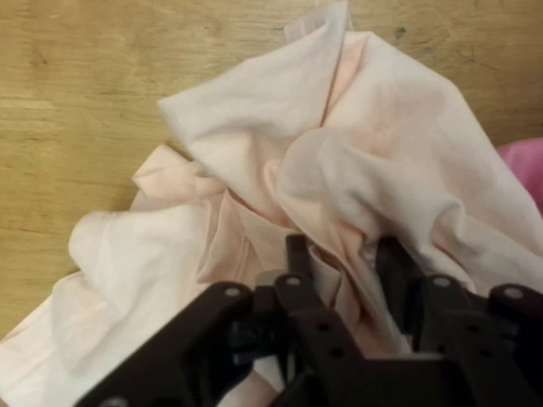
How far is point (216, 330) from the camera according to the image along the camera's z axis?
103 mm

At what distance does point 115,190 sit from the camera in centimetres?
22.4

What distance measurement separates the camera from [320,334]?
3.70 inches

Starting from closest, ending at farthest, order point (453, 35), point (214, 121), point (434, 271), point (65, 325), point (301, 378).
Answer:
point (301, 378) → point (434, 271) → point (214, 121) → point (453, 35) → point (65, 325)

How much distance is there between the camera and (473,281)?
153 mm

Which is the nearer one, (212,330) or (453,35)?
(212,330)

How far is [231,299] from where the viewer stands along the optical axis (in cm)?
11.5

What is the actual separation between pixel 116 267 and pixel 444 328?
0.16 m

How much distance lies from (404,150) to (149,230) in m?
0.12

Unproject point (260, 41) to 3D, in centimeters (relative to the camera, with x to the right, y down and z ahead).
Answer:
(-0.6, -8.1, 20.7)

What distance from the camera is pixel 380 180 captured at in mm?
154

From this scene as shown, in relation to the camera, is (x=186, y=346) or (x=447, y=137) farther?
(x=447, y=137)

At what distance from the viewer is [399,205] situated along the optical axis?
0.15m

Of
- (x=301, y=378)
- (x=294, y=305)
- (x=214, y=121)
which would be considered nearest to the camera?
(x=301, y=378)

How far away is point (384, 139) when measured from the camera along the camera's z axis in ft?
0.56

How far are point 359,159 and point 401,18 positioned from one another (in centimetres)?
9.0

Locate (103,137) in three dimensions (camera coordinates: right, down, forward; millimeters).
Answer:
(-90, -35, 220)

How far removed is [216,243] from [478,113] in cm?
14.1

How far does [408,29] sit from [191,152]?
0.392 ft

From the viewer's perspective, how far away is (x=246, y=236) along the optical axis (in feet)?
0.62

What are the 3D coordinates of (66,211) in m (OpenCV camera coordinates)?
(-0.113, 0.005, 0.228)

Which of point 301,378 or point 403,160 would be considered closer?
point 301,378

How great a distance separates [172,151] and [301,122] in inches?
2.96
